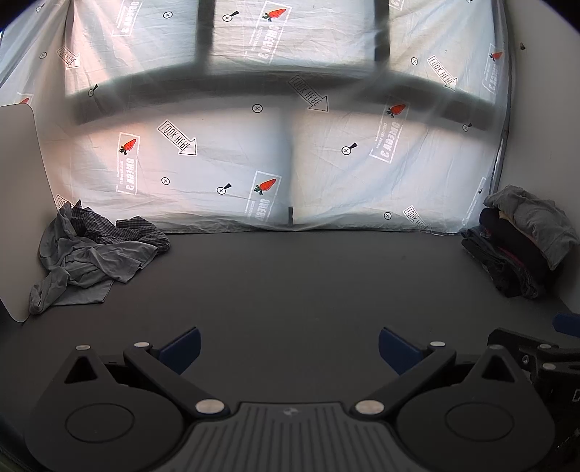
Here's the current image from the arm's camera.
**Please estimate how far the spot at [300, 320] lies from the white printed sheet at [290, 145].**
~53.0 cm

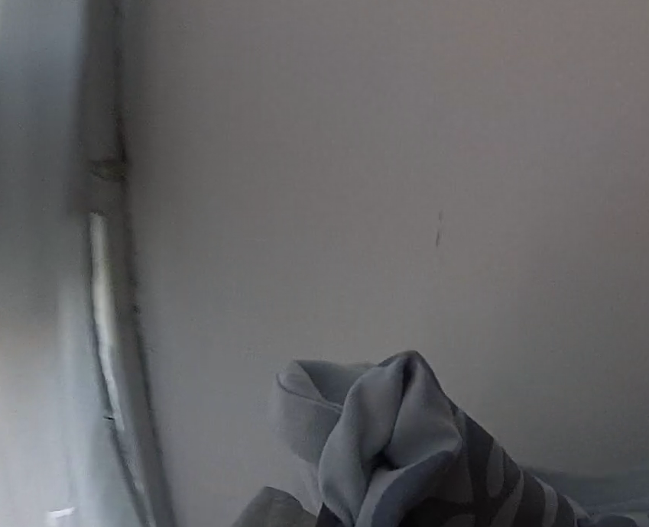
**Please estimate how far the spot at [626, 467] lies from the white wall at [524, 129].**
~20.0 cm

